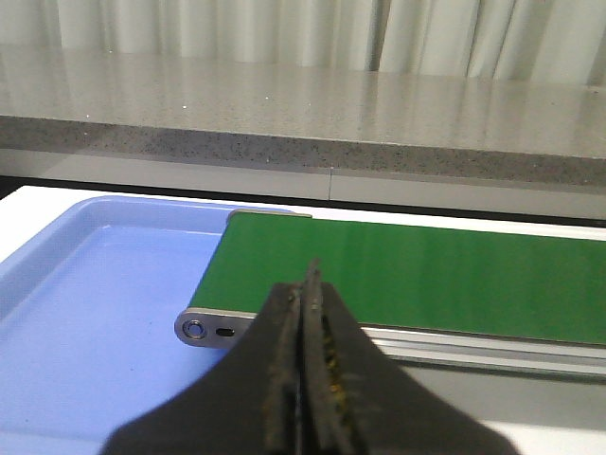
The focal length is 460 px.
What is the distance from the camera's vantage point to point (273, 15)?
1.110m

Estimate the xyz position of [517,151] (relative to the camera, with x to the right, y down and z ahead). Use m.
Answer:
(0.266, -0.069, 0.581)

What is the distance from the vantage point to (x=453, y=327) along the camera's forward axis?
0.306 m

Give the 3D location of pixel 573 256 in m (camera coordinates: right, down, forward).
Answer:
(0.231, 0.043, 0.402)

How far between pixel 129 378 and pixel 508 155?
49.2 centimetres

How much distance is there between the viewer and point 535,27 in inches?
43.64

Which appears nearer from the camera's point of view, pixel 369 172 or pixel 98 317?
pixel 98 317

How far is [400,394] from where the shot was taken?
6.9 centimetres

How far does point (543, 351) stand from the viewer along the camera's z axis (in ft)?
0.972

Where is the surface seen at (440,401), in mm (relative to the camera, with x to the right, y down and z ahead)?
(20, 28, 68)

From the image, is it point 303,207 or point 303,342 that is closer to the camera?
point 303,342

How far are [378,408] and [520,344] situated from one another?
272mm

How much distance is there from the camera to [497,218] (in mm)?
635

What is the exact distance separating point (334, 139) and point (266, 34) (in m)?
0.648

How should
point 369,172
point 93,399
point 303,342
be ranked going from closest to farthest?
point 303,342 → point 93,399 → point 369,172

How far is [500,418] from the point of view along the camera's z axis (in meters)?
0.322

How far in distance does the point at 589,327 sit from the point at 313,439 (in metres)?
0.309

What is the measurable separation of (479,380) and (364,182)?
0.317 meters

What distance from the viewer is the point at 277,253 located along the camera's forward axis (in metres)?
0.381

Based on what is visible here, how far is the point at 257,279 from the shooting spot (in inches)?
13.59

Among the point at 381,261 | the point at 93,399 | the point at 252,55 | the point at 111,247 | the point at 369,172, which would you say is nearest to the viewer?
the point at 93,399

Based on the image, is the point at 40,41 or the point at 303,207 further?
the point at 40,41

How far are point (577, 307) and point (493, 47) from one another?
0.938 metres
